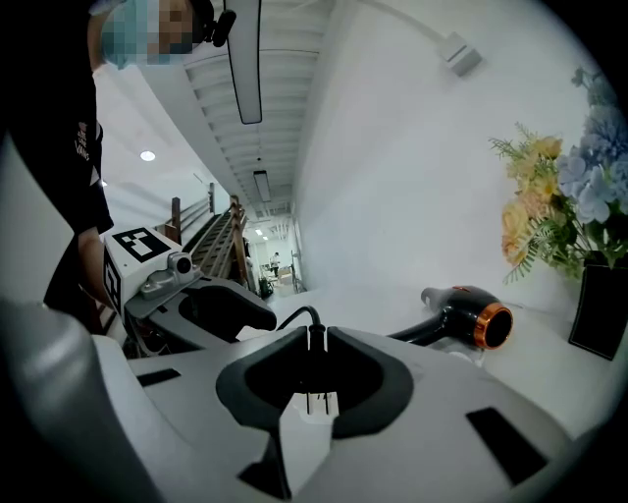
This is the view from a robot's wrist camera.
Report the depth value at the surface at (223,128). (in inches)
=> Somewhere near 53 inches.
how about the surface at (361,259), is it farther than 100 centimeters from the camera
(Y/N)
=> N
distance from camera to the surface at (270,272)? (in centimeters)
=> That's 441 centimeters.
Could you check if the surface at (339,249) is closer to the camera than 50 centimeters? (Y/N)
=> N
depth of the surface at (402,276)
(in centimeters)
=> Roughly 52 centimeters from the viewpoint.
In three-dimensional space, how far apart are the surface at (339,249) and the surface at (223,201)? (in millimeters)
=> Around 4821 millimeters.
